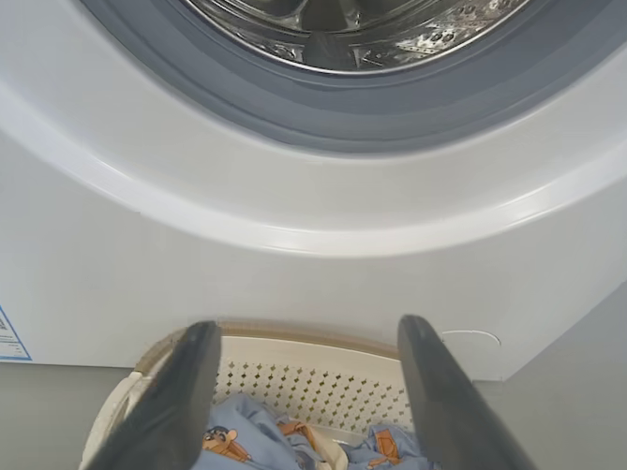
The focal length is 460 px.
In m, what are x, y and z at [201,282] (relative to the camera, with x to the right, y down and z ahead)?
(-0.085, 0.036, 0.355)

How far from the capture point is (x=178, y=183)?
304 millimetres

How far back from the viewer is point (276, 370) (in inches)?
16.41

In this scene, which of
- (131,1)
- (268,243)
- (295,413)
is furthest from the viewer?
(295,413)

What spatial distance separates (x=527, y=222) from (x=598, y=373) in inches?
16.35

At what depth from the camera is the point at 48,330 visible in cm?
38.4

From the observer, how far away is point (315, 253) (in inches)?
13.49

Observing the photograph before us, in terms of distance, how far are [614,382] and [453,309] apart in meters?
0.37

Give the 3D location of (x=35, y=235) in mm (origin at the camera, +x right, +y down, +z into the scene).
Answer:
(-181, 0, 304)

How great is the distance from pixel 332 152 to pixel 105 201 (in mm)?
144

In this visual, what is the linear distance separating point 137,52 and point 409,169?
0.18 meters

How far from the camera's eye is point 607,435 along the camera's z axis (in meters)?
0.56

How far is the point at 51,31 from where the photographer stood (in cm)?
23.1

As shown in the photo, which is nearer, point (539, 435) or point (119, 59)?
point (119, 59)

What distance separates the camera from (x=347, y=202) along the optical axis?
0.33m

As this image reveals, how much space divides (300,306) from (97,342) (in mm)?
181

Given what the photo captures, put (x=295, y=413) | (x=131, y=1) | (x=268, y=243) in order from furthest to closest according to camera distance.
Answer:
(x=295, y=413) > (x=268, y=243) > (x=131, y=1)

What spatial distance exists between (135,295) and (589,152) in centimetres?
34.4

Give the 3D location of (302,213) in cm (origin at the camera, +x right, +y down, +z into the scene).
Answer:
(-0.8, -1.5, 33.2)

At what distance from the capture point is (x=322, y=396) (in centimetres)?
43.9

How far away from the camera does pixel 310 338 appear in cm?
39.8

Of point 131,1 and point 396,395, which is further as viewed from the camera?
point 396,395
